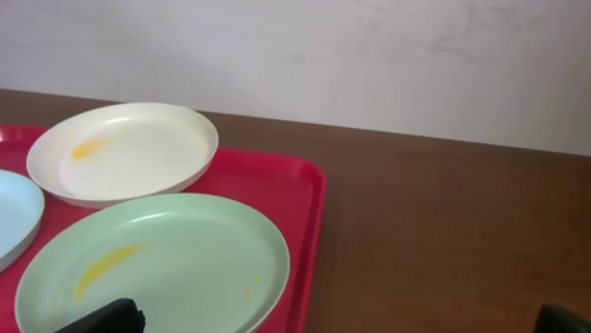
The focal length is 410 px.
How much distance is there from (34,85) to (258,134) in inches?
14.56

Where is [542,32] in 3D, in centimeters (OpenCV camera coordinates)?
(33.3, -18.2, 52.4)

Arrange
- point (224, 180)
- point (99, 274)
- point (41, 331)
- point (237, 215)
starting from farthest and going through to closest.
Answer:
1. point (224, 180)
2. point (237, 215)
3. point (99, 274)
4. point (41, 331)

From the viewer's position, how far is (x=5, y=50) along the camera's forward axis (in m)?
0.654

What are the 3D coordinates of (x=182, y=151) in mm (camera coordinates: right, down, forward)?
(-129, -18, 494)

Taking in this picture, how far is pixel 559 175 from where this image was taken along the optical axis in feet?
1.749

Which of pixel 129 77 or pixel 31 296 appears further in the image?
pixel 129 77

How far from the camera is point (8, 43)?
64.8cm

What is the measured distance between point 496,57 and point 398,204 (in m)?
0.273

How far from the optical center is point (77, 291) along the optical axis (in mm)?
321

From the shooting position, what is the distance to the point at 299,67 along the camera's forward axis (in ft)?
1.965

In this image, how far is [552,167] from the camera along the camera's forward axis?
1.809 ft

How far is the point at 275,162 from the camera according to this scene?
0.493m

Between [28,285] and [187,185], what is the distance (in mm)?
169

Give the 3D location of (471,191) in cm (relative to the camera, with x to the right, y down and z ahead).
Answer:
(21.6, 3.1, 48.4)

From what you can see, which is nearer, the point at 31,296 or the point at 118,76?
the point at 31,296

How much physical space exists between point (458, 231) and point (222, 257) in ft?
0.783

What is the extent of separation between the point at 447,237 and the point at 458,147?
0.232 metres

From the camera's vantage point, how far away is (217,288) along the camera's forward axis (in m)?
0.329

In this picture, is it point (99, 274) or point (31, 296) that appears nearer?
point (31, 296)

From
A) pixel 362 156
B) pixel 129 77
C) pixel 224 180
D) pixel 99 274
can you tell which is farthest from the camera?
pixel 129 77

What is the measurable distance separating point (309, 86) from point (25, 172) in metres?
0.363

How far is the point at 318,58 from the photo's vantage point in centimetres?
58.9
